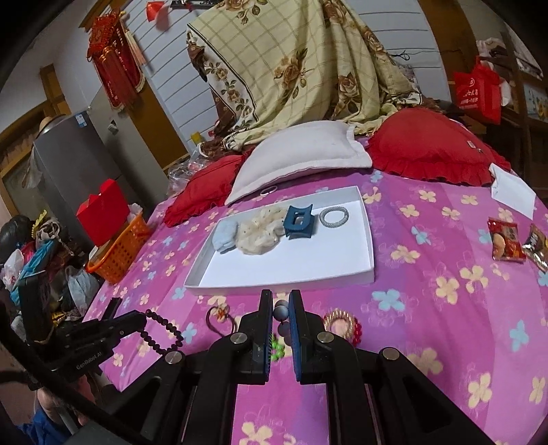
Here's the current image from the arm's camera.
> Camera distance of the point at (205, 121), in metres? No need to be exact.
about 1.17 m
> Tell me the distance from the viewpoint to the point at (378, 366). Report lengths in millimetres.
about 63 mm
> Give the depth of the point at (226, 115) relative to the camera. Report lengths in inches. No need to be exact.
about 38 in
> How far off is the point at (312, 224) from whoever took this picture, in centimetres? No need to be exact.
about 40 cm
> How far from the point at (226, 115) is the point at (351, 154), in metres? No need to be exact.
about 0.84 m
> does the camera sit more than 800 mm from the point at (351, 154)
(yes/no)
no
